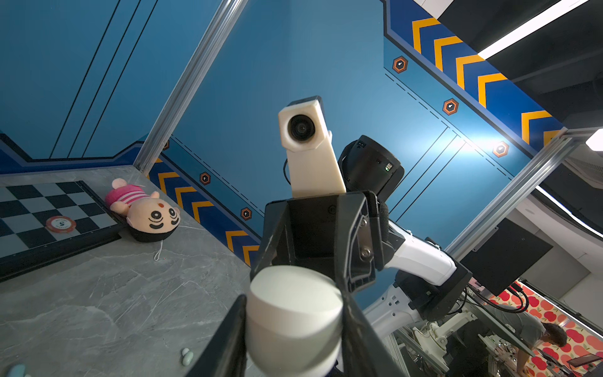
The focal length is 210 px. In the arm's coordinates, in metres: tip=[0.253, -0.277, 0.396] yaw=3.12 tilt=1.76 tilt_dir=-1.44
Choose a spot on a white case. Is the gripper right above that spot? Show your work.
White case: at (294, 313)
Going straight down, the gripper lands at: (292, 306)
Error right in the image ≈ -0.004 m
Error up in the image ≈ -0.011 m
Image right, in the arm's axes = (cos(yaw), sin(yaw)) = (cos(3.12), sin(3.12)) = (-1.000, 0.022)
Image up, in the arm's axes = (-sin(yaw), cos(yaw)) = (-0.022, -1.000)
Move = error right * image right + error up * image up = -0.004 * (-1.000, 0.022) + (-0.011) * (-0.022, -1.000) = (0.004, 0.011) m
New position = tip + move = (0.253, -0.277) + (0.004, 0.011) = (0.257, -0.266) m
Distance to move = sqrt(0.004^2 + 0.011^2) = 0.012 m
Lined up (within 0.02 m)? 0.012 < 0.02, so yes
